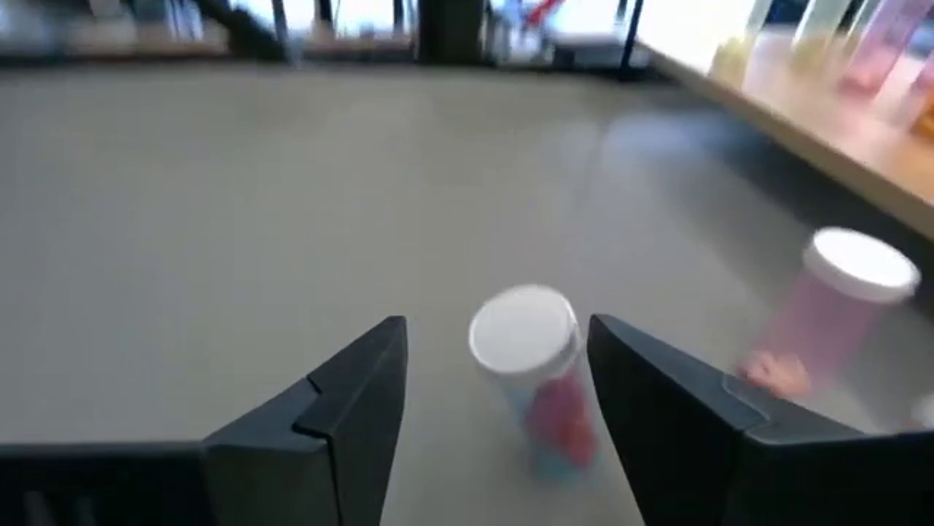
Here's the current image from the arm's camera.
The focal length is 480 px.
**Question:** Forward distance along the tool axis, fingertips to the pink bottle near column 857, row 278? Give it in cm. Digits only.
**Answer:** 3.2

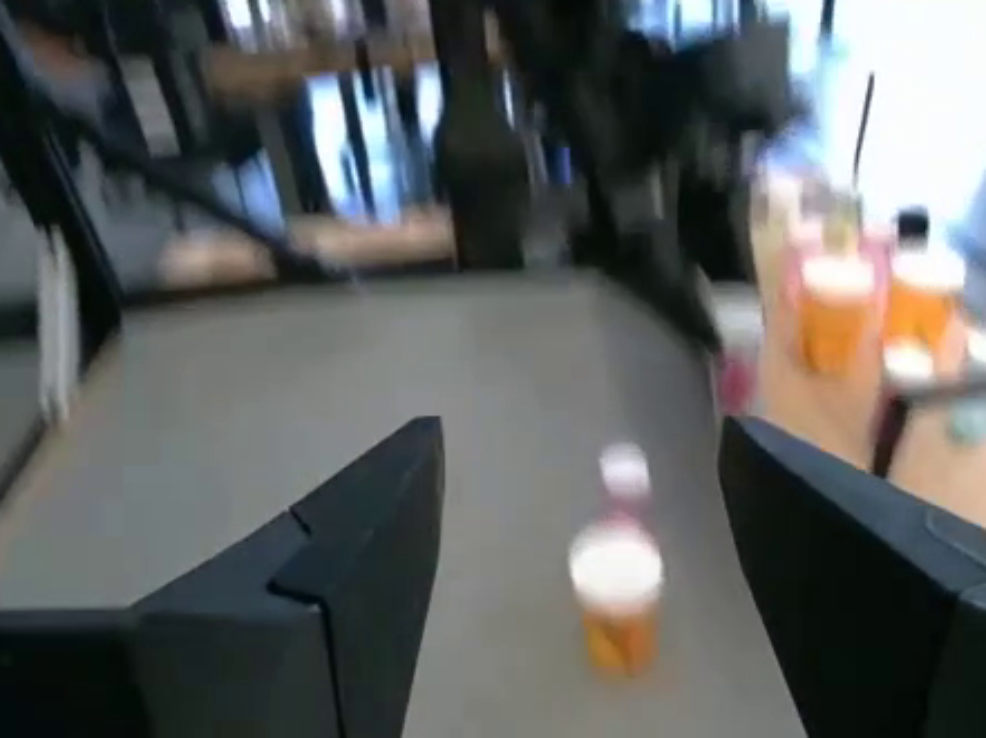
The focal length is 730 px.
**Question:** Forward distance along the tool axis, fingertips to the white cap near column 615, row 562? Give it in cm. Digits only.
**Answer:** 19.9

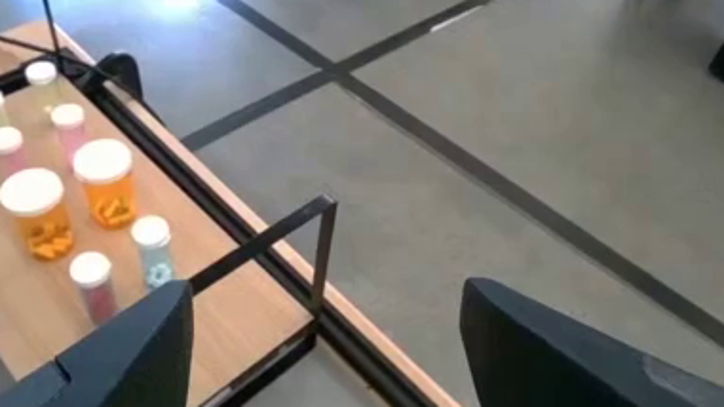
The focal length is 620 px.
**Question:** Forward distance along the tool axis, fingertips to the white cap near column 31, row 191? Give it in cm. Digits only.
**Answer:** 33.8

